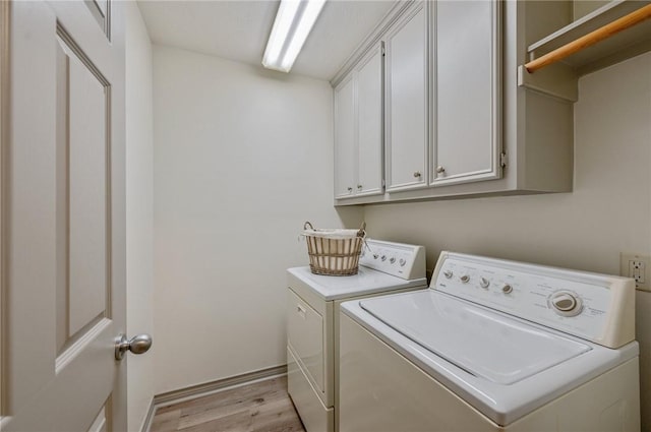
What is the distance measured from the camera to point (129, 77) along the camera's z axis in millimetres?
1342

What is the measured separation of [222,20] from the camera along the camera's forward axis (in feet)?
5.34

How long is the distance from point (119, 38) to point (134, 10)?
1.00m

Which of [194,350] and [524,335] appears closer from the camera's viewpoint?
[524,335]

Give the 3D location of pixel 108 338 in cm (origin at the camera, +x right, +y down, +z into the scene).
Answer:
(-54, 30, 67)

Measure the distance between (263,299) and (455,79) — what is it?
6.21ft

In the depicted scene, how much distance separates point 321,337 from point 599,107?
1.46 meters

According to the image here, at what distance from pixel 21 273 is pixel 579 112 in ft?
5.45

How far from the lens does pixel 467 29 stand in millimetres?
1117

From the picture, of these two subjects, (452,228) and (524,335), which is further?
(452,228)

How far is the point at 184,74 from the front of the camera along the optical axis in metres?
1.92

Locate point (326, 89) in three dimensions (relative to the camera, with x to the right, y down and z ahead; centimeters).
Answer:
(0, -110, 236)

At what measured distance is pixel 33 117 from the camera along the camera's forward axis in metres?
0.41

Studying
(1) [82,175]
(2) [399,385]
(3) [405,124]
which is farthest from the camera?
(3) [405,124]

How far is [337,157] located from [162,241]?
1465 millimetres

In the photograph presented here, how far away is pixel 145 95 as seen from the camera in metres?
1.66

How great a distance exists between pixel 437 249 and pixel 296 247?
3.58 ft

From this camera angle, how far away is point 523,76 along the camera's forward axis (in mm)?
941

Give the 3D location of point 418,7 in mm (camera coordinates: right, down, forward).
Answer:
(474, -1061, 1373)

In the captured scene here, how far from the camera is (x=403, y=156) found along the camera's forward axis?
59.8 inches

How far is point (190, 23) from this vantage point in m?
1.66

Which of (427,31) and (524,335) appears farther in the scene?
(427,31)

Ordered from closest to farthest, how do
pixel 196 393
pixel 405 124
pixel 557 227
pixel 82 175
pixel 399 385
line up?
pixel 82 175
pixel 399 385
pixel 557 227
pixel 405 124
pixel 196 393
